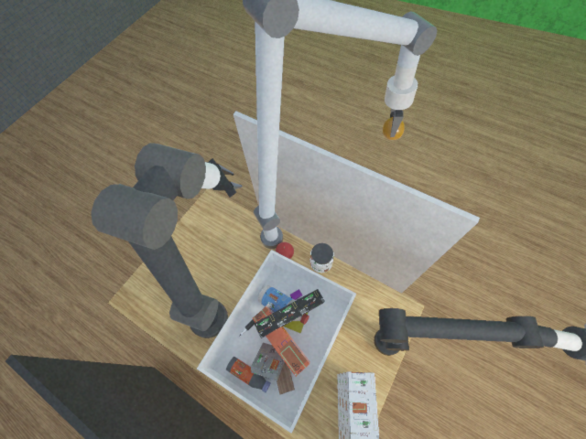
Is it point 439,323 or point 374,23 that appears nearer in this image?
point 374,23

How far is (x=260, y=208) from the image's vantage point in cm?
92.5

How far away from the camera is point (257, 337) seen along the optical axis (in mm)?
989

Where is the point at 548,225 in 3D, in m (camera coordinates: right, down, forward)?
(1.591, 0.037, 1.907)

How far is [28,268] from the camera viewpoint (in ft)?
6.284

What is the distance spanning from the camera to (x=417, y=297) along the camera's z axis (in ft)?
5.692

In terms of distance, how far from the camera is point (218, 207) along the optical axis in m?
1.226

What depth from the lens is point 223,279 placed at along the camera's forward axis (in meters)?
1.086

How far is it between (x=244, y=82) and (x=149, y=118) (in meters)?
0.842

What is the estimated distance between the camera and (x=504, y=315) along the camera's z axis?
1672mm

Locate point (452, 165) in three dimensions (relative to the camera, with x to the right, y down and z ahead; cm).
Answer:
(111.7, -37.5, 214.5)

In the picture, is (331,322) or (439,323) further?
(331,322)

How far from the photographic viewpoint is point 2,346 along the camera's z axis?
1704mm

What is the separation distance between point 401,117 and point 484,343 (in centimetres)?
139.6

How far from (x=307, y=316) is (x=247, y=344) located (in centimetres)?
21.8

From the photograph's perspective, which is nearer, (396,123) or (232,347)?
(396,123)

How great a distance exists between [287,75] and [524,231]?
2129 mm
